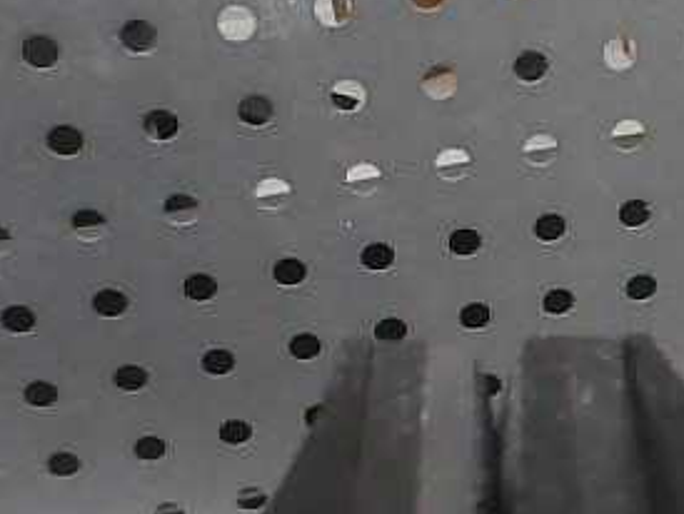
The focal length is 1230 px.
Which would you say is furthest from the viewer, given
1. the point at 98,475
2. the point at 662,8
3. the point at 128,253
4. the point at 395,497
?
the point at 98,475

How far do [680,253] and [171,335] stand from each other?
0.299 feet

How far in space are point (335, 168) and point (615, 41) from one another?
2.04 inches

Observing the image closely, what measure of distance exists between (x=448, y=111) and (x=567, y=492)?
12.1 centimetres

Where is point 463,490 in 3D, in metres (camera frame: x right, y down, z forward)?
(0.009, 0.016, 0.090)

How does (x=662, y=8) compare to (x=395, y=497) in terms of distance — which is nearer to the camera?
(x=395, y=497)

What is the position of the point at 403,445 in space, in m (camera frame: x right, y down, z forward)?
(0.005, 0.014, 0.095)

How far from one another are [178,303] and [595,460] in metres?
0.137

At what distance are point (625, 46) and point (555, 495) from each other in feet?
0.421

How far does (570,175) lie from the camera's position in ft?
0.689

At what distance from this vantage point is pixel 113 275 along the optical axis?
0.219 meters

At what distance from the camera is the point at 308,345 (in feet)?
0.757

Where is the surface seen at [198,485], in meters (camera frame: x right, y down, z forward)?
(-0.026, 0.042, 0.241)

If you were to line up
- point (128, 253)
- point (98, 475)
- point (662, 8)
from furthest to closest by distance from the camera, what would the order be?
point (98, 475)
point (128, 253)
point (662, 8)

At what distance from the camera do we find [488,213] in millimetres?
213

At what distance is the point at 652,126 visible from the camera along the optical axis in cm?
20.6

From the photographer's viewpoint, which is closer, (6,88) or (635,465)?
(635,465)

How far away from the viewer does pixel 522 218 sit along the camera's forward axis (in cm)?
21.4

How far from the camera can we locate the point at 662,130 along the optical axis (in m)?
0.206

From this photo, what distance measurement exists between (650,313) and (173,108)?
0.304 ft

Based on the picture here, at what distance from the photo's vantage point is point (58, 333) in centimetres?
22.4

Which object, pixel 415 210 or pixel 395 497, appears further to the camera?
pixel 415 210

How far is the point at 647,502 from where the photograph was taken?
0.089 m
